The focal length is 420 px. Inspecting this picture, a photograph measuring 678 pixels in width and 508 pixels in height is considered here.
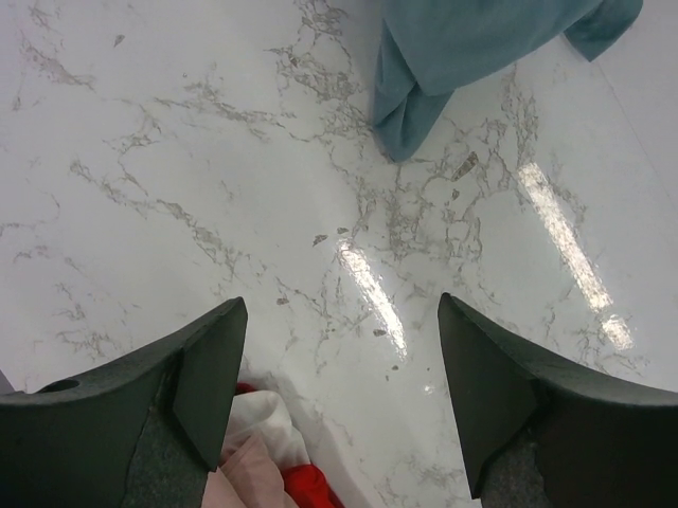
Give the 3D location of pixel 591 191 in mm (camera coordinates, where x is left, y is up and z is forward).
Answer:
(-182, 48, 304)

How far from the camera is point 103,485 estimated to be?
0.066m

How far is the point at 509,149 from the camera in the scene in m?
0.307

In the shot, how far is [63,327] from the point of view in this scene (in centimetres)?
38.6

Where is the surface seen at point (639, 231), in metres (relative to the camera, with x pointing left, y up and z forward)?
(-0.218, 0.018, 0.305)

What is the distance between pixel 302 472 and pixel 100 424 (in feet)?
0.980

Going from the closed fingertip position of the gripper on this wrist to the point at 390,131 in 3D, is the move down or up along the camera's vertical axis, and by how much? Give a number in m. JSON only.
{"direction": "up", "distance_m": 0.110}

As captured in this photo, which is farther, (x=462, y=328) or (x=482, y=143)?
(x=482, y=143)

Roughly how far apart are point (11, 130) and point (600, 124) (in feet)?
1.572

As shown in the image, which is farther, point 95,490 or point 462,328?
point 462,328

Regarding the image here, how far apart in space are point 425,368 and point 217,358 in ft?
0.852

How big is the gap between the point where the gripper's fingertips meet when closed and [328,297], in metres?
0.198

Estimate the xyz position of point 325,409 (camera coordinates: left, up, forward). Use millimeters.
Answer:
(17, -135, 365)

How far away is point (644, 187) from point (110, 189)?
1.391 ft

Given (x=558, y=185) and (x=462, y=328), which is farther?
(x=558, y=185)

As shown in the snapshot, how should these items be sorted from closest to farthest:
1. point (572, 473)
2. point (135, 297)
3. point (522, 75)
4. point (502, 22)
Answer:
point (572, 473) → point (502, 22) → point (522, 75) → point (135, 297)

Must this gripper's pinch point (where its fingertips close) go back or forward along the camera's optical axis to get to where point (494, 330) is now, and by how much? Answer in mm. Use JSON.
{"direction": "back", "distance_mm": 40}

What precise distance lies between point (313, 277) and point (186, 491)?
0.253 meters

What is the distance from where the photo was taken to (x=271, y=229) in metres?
0.342

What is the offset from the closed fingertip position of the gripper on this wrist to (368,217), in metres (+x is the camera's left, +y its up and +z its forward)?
(-0.020, 0.049, 0.181)

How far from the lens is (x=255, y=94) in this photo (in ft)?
1.067

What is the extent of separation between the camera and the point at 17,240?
376mm

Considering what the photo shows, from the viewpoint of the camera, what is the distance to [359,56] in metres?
0.310

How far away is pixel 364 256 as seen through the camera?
1.102 feet

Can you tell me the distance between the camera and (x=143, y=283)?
367mm

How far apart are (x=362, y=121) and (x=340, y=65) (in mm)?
45

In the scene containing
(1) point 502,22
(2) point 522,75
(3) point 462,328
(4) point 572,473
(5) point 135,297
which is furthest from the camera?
(5) point 135,297
